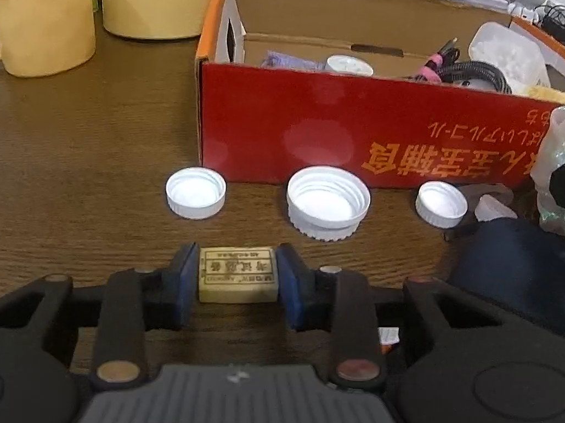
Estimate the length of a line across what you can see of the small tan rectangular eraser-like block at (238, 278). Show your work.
Actual span: about 2.2 cm
Edge pixels: (238, 247), (238, 303)
Span in pixels = 303 - 247 = 56 px
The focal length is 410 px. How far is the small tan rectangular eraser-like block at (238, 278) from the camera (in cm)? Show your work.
Distance = focal length * actual span / span in pixels = 410 * 2.2 / 56 = 16.1 cm
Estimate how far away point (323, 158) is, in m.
0.212
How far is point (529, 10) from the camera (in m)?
0.586
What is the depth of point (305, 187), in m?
0.202
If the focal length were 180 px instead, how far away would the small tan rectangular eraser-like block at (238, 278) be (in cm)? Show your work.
Distance = focal length * actual span / span in pixels = 180 * 2.2 / 56 = 7.1 cm
